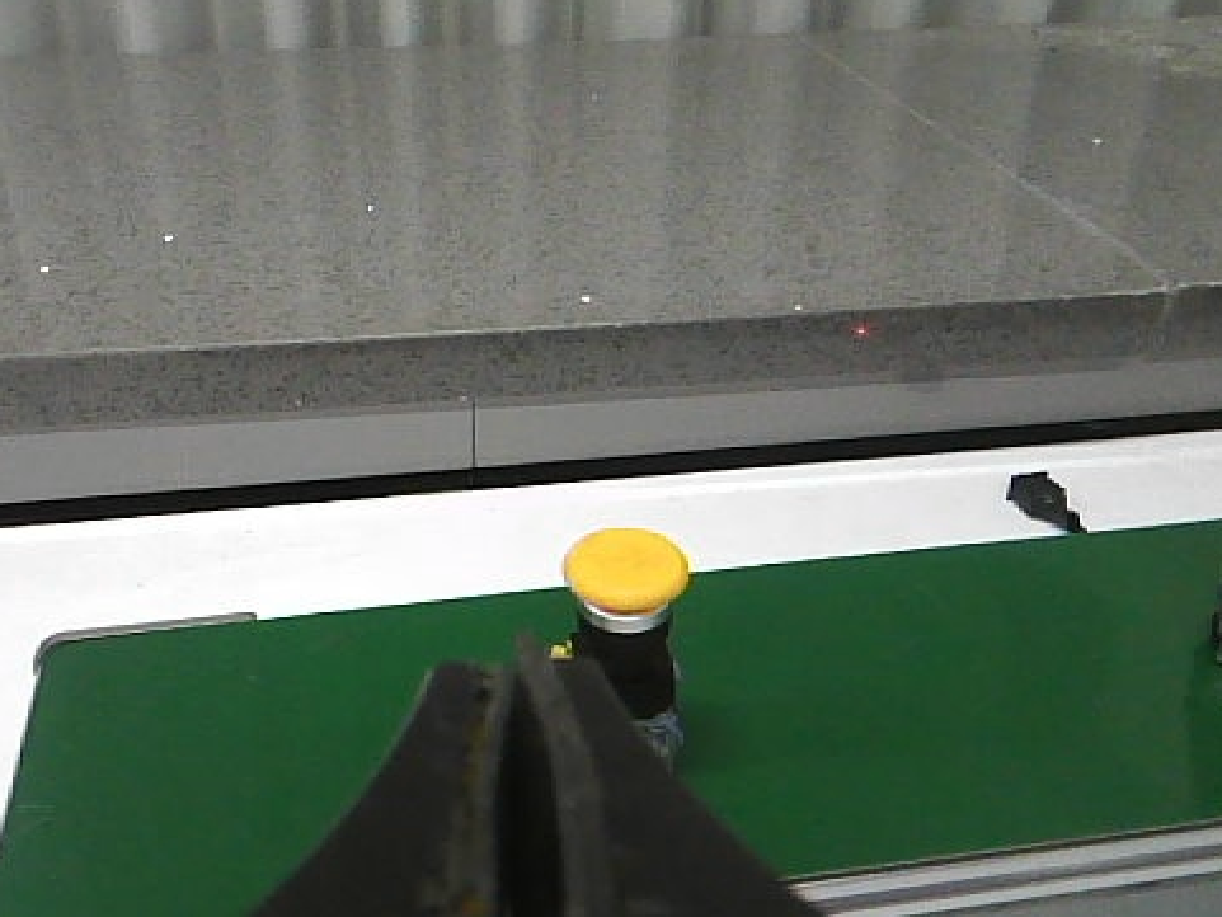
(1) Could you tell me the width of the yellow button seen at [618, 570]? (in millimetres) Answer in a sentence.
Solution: Measured across, the yellow button seen at [618, 570] comes to 35 millimetres.
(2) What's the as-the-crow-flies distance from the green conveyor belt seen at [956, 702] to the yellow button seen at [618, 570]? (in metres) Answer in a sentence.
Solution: Taking depth into account, the green conveyor belt seen at [956, 702] and the yellow button seen at [618, 570] are 0.147 metres apart.
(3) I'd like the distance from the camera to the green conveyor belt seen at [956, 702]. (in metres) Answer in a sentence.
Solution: From where the picture was taken, the green conveyor belt seen at [956, 702] is about 0.427 metres away.
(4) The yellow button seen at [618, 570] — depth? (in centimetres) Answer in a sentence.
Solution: Relative to the camera, the yellow button seen at [618, 570] sits at a depth of 36.1 centimetres.
